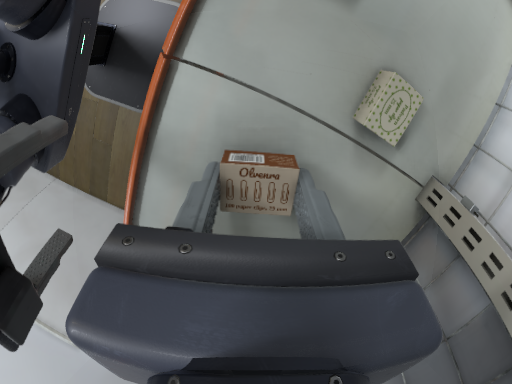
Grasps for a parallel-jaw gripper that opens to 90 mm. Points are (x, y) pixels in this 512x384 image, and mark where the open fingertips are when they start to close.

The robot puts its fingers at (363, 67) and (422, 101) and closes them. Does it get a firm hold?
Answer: Yes

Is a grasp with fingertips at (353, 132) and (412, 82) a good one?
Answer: Yes

